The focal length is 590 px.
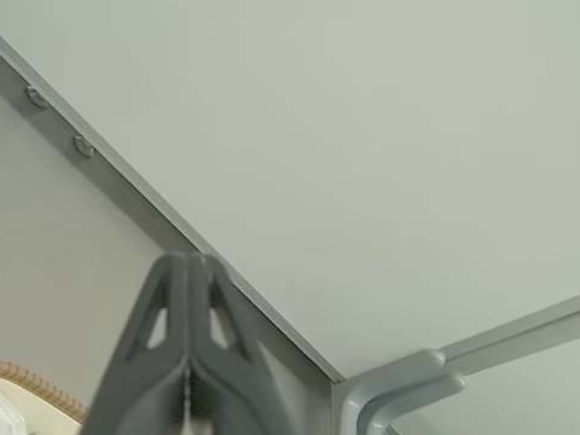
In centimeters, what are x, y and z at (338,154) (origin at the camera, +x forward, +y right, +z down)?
(75.6, 5.9, -7.8)

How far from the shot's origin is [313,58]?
68.6 cm

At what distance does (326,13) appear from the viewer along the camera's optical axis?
0.657 meters

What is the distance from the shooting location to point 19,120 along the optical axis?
750 millimetres

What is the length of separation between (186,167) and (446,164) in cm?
31.9

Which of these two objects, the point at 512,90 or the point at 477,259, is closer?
the point at 512,90

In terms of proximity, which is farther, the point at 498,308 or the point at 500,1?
the point at 498,308

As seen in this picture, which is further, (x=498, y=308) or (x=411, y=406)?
(x=411, y=406)

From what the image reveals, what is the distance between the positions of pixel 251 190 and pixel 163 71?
195 mm

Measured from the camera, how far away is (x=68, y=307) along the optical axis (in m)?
0.669

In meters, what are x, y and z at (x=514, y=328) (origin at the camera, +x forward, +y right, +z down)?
(0.921, 0.320, 0.161)

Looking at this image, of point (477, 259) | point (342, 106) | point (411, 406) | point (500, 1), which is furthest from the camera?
point (411, 406)

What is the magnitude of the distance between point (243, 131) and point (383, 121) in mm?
165

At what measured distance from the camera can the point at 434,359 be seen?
94.3cm

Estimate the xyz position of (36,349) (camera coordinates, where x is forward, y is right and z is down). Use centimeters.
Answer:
(60.1, -27.3, 14.5)

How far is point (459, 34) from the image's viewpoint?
668 millimetres

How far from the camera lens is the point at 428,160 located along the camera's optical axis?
758 mm

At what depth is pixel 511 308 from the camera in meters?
0.895

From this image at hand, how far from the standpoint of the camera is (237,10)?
653 mm

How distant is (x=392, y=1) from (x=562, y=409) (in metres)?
0.720

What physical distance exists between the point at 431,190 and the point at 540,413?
19.00 inches

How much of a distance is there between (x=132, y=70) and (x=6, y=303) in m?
0.313

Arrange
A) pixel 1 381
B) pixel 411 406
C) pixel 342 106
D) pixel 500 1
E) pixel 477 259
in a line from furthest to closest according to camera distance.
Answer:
pixel 411 406, pixel 477 259, pixel 342 106, pixel 500 1, pixel 1 381
